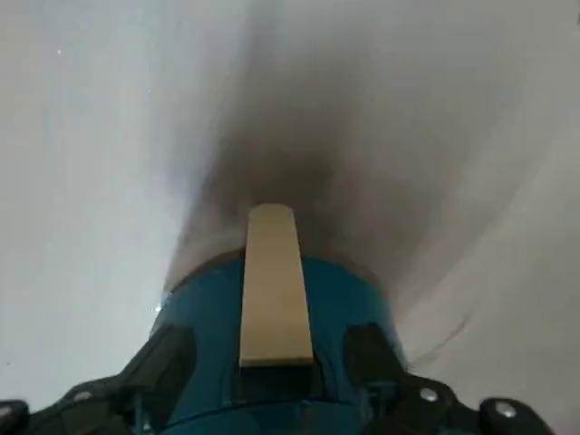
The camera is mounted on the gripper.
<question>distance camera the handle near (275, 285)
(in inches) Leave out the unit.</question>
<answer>7.4</answer>
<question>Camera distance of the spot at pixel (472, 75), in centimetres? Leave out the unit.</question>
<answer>22.7</answer>
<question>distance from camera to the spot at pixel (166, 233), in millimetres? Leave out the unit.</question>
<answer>279</answer>
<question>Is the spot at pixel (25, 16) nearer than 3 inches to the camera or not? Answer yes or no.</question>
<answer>No</answer>
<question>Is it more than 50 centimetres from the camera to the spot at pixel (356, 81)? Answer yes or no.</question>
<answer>No</answer>
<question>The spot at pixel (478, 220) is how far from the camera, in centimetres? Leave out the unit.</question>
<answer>29.7</answer>
